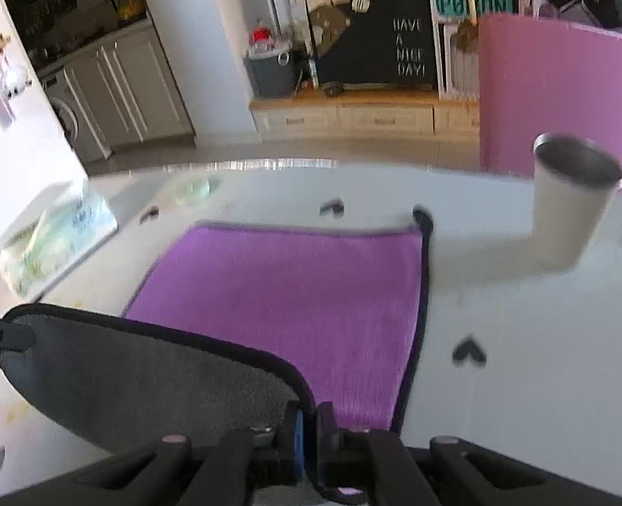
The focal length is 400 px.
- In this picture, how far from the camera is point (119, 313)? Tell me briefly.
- Somewhere near 0.391 m.
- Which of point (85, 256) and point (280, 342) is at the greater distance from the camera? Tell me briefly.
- Point (85, 256), by depth.
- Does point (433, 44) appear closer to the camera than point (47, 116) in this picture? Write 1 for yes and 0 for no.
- 0
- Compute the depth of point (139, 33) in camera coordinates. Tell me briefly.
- About 1.947 m.
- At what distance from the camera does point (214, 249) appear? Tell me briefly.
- Around 0.422 m.
